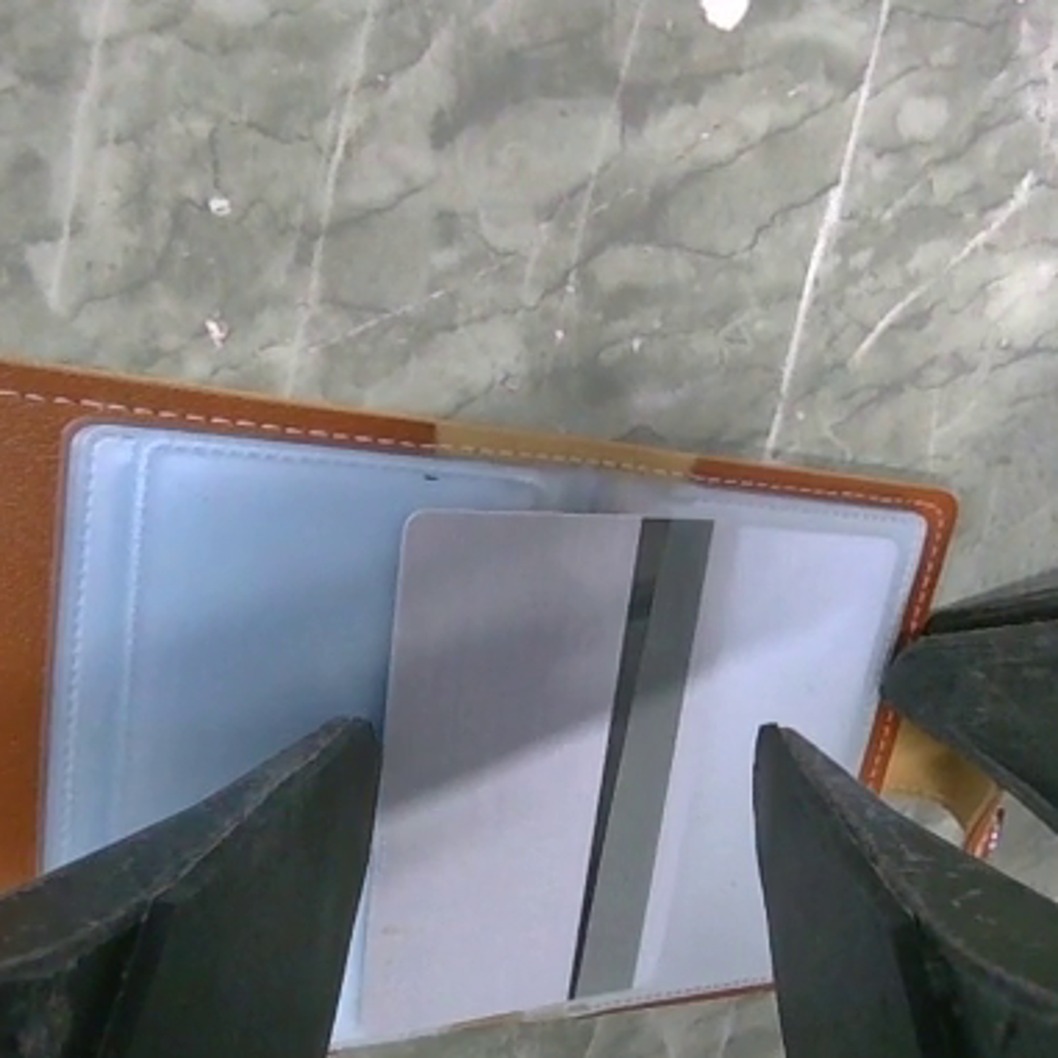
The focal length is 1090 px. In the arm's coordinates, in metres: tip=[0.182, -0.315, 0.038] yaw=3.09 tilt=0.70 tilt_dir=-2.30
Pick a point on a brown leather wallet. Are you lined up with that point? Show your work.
Brown leather wallet: pixel (12, 415)
Spot straight below the gripper: (545, 694)
Gap right in the image ~ -0.067 m
Gap up in the image ~ 0.048 m
Image right, in the arm's axes = (cos(yaw), sin(yaw)) = (cos(3.09), sin(3.09)) = (-0.999, 0.052)
Image up, in the arm's axes = (-sin(yaw), cos(yaw)) = (-0.052, -0.999)
Move = gap right * image right + gap up * image up = -0.067 * (-0.999, 0.052) + 0.048 * (-0.052, -0.999) = (0.064, -0.051) m
Target = tip + move = (0.182, -0.315) + (0.064, -0.051) = (0.246, -0.366) m
Distance to move = sqrt(0.064**2 + (-0.051)**2) = 0.082 m
Lined up (within 0.02 m)? 0.082 >= 0.02, so no
